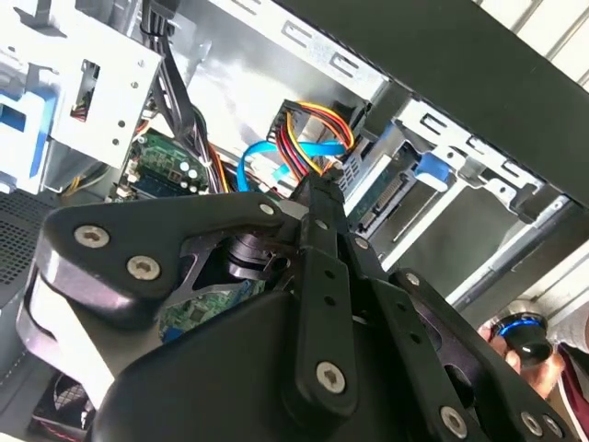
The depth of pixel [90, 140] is 17 centimetres.
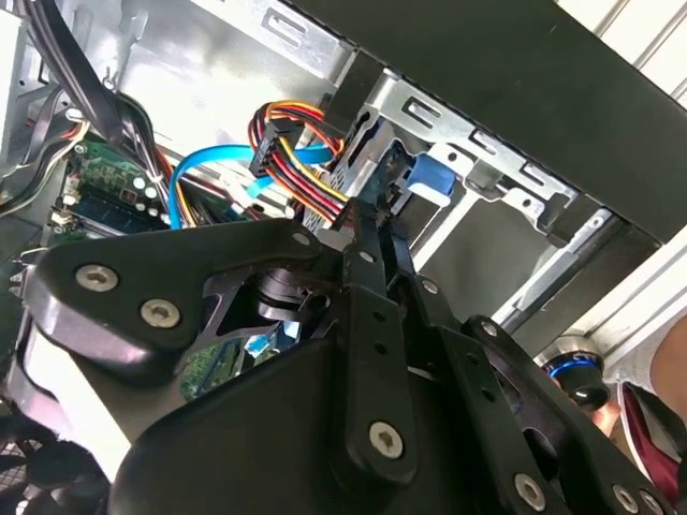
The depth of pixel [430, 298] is 12 centimetres.
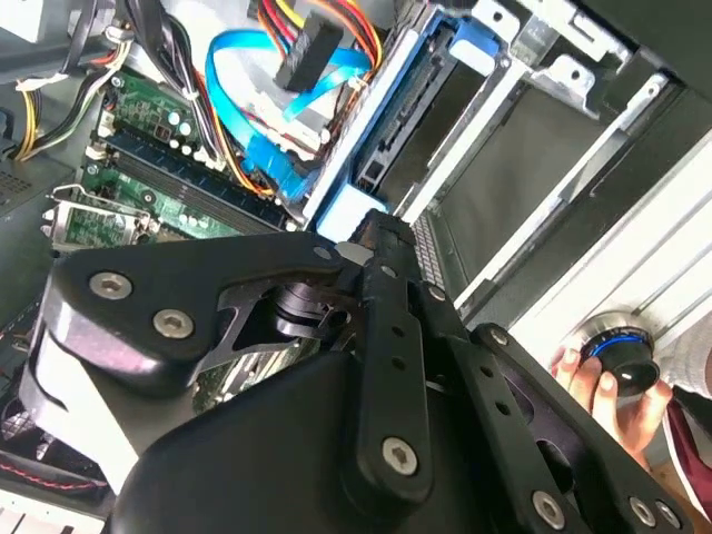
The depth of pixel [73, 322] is 6 centimetres.
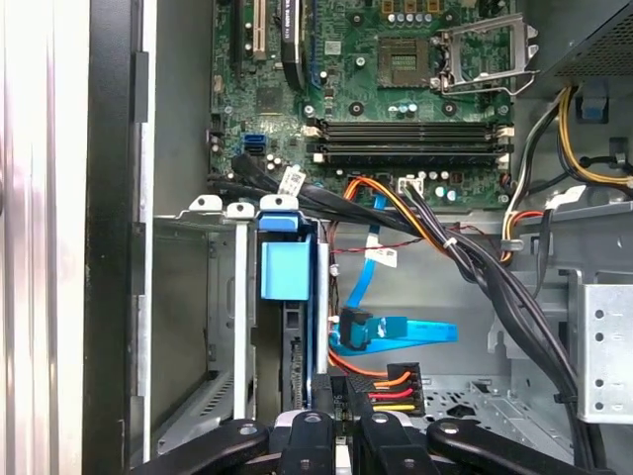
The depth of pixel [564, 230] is 24 centimetres.
